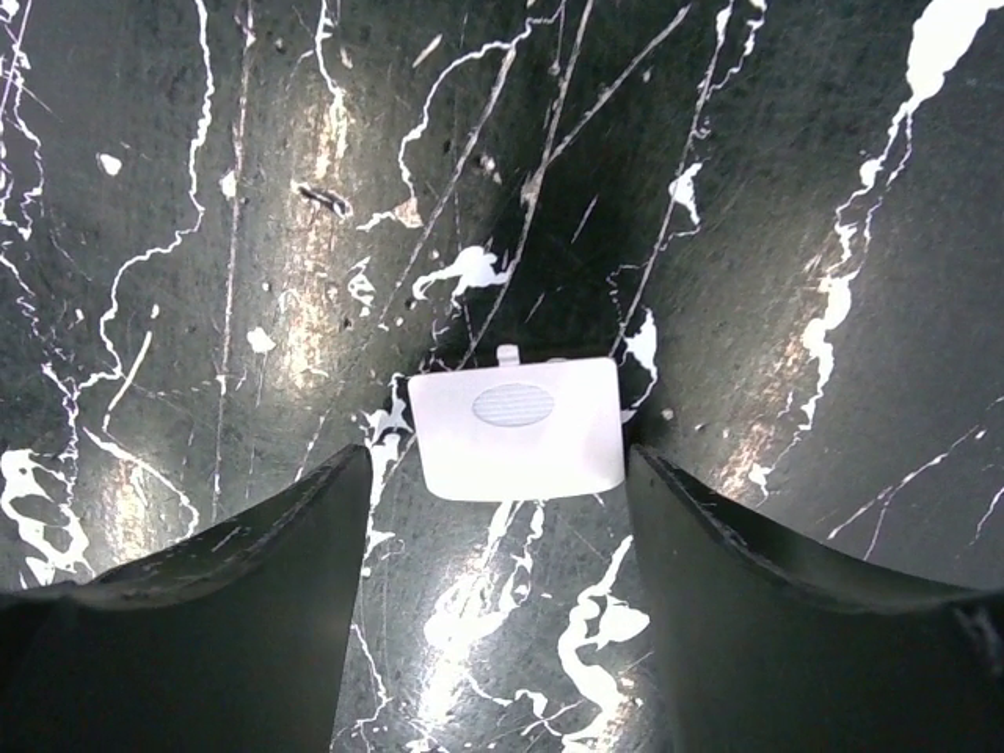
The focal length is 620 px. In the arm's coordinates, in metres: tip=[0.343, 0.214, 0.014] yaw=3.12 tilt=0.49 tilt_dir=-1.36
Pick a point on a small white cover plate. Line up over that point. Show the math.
Small white cover plate: pixel (507, 432)
Where the gripper would land: (502, 458)
Gap right in the image: about 0.001 m
Gap up in the image: about 0.008 m
Image right, in the arm's axes = (cos(yaw), sin(yaw)) = (cos(3.12), sin(3.12)) = (-1.000, 0.022)
Image up, in the arm's axes = (-sin(yaw), cos(yaw)) = (-0.022, -1.000)
Move = gap right * image right + gap up * image up = 0.001 * (-1.000, 0.022) + 0.008 * (-0.022, -1.000) = (-0.001, -0.008) m
Goal = tip + move = (0.343, 0.214) + (-0.001, -0.008) = (0.342, 0.206) m
Distance to move = sqrt((-0.001)^2 + (-0.008)^2) = 0.008 m
Lined up before moving (within 0.02 m)? 0.008 < 0.02, so yes
